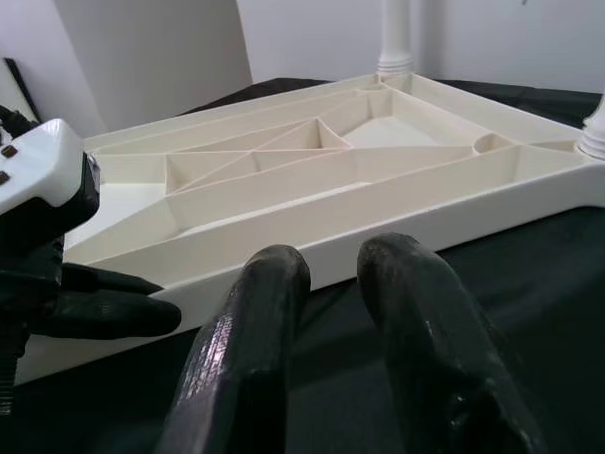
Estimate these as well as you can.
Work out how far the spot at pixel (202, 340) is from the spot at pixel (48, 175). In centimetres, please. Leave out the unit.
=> 11
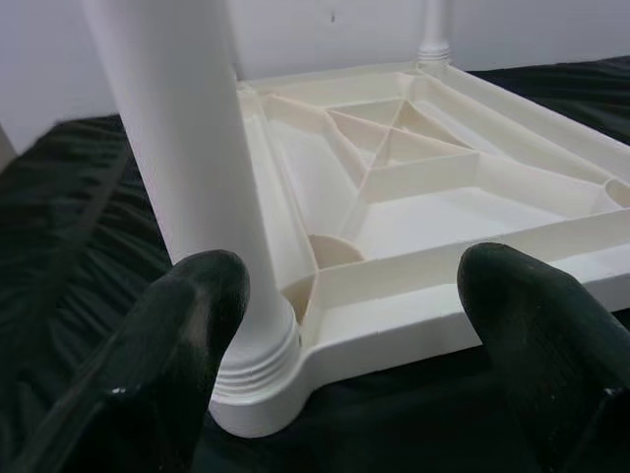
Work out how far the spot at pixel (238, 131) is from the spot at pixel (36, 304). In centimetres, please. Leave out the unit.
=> 26
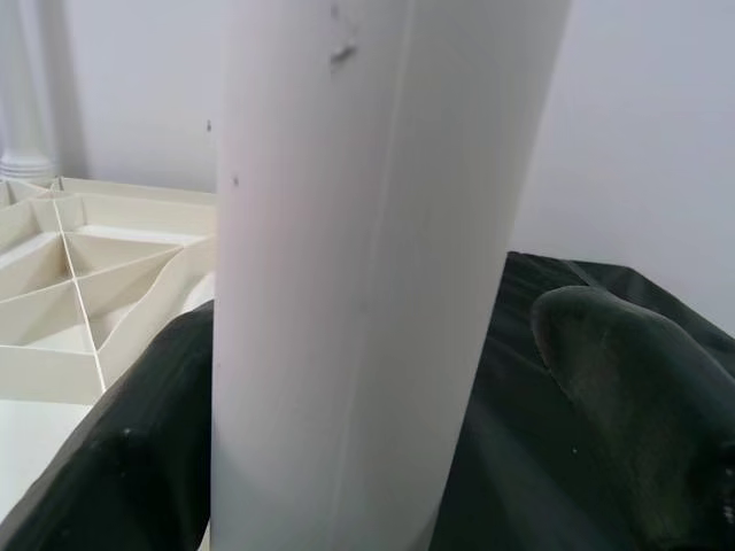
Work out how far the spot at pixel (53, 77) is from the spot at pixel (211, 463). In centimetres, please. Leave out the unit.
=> 62
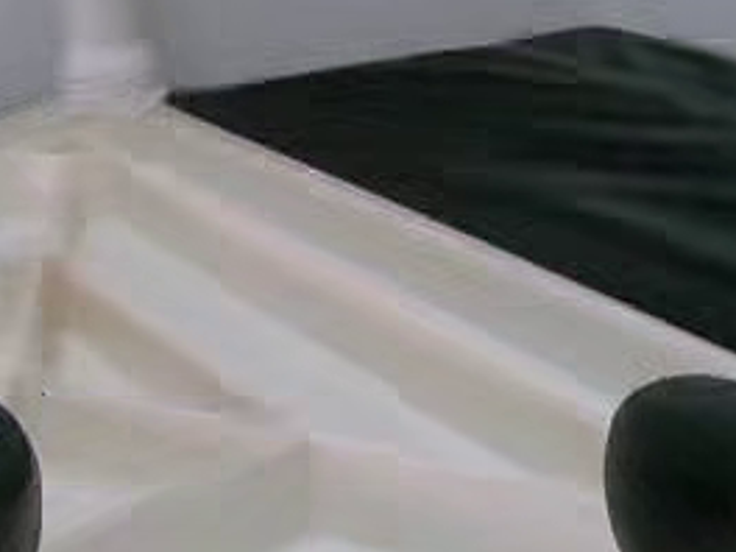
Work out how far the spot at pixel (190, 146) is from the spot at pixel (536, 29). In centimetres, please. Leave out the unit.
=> 34
